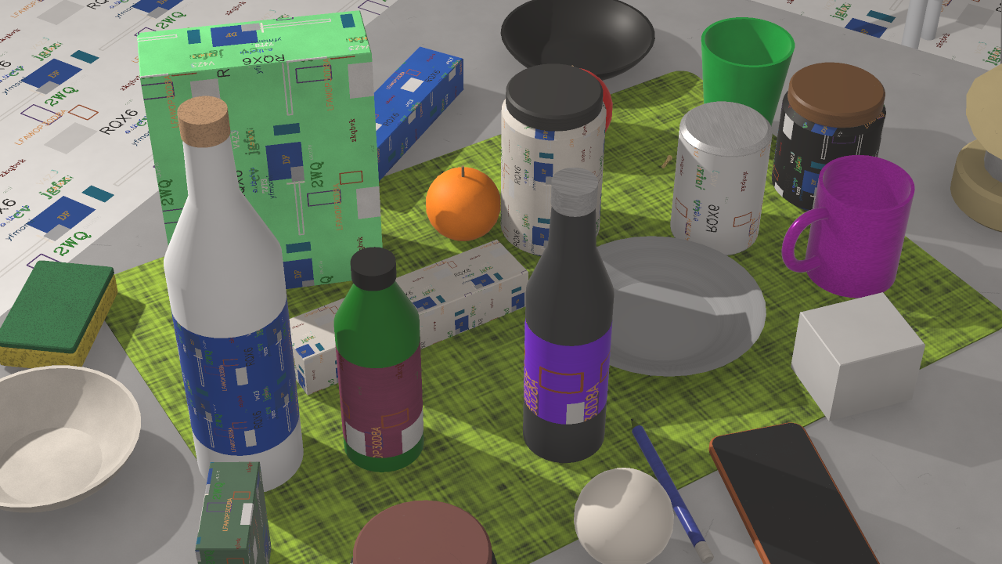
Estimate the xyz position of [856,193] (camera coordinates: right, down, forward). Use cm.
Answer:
(29.2, -7.3, 131.1)

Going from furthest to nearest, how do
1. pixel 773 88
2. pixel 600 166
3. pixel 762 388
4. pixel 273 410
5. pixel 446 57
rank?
pixel 446 57 → pixel 773 88 → pixel 600 166 → pixel 762 388 → pixel 273 410

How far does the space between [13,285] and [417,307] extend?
141.4 centimetres

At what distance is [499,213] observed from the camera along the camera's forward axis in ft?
4.499

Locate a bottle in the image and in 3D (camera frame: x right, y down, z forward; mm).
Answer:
(379,366), at (-82, 57, 1076)

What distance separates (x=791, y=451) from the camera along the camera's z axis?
1.150 m

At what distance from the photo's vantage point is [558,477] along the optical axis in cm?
114.1

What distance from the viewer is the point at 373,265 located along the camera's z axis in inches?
41.36

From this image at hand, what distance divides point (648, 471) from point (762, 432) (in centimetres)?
9.1

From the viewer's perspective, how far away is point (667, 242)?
131.0 cm

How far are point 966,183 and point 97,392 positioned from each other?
28.92 inches

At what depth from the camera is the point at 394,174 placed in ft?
4.635

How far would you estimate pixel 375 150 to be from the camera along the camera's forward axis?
1.223m

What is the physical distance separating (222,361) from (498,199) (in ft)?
1.162

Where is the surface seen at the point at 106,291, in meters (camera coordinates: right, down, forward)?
(-0.312, 0.007, 1.262)

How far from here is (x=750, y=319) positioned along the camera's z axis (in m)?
1.245

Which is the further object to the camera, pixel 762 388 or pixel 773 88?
pixel 773 88

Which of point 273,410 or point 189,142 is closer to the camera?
point 189,142

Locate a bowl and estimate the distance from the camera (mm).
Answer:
(62, 435), 1166 mm
